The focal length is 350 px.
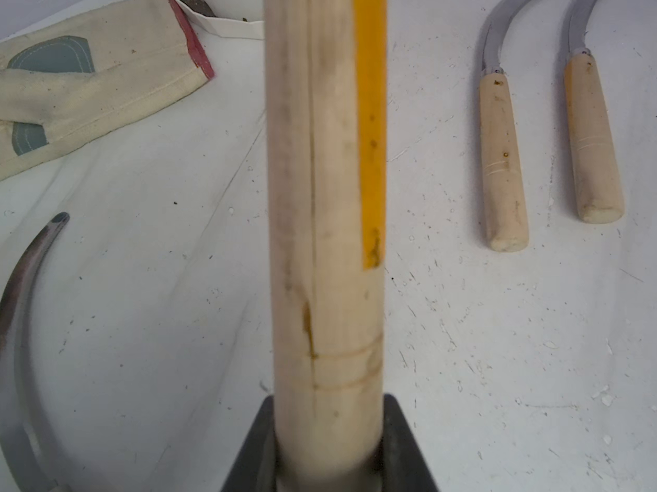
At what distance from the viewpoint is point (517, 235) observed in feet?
0.685

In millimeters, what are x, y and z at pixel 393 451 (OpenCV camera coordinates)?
(12, 35, 69)

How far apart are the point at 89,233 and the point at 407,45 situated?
0.282 m

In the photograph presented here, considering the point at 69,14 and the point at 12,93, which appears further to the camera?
the point at 69,14

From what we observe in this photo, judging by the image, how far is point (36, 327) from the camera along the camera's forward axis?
229mm

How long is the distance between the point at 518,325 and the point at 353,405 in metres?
0.182

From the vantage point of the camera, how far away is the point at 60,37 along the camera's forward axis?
11.72 inches

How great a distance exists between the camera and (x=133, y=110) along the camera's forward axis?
268 millimetres

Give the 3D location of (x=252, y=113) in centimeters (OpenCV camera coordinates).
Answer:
(-6.0, -9.9, 27.4)

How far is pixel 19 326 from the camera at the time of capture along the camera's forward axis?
225mm

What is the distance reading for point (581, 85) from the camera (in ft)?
0.807

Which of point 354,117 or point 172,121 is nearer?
point 354,117

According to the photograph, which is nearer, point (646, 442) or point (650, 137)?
point (646, 442)

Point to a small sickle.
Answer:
(323,178)

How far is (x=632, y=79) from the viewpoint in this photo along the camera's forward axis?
10.50 inches

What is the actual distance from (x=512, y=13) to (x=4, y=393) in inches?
17.68

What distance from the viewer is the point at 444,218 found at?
23.7 centimetres

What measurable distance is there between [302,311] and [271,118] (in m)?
0.032
